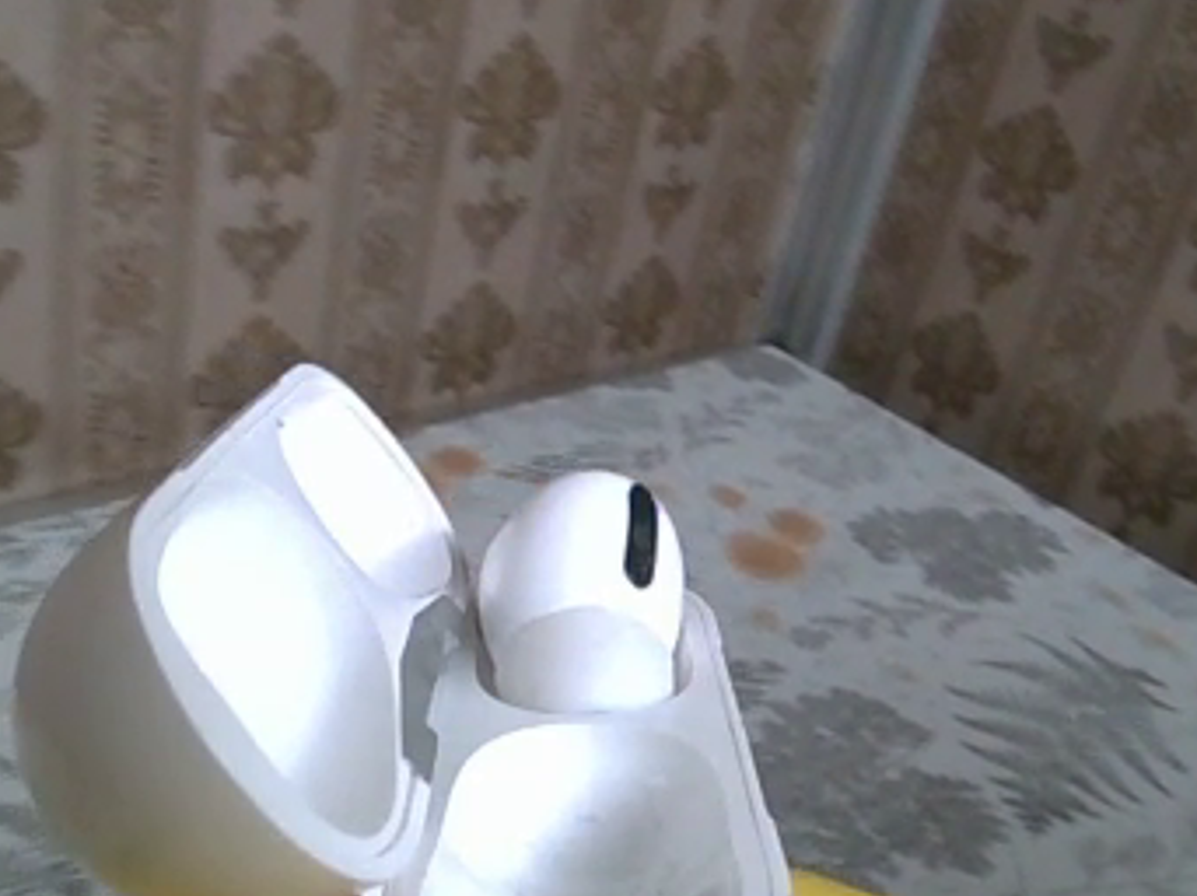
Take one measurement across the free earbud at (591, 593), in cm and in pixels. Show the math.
Physical span ≈ 1.4 cm
Opposite edges: (477, 593), (680, 593)
Span in the image = 680 − 477 = 203 px
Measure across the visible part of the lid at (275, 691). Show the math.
Physical span ≈ 2.2 cm
Opposite edges: (123, 513), (411, 851)
Span in the image = √((411 − 123)² + (851 − 513)²) = 444 px
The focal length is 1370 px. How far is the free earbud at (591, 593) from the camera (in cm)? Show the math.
Distance = focal length × physical span / span in the image = 1370 × 1.4 / 203 = 9.4 cm
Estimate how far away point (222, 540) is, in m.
0.070
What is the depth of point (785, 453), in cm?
77.4
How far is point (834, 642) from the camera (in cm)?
61.7
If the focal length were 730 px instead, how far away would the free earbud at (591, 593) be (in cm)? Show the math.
Distance = focal length × physical span / span in the image = 730 × 1.4 / 203 = 5.0 cm
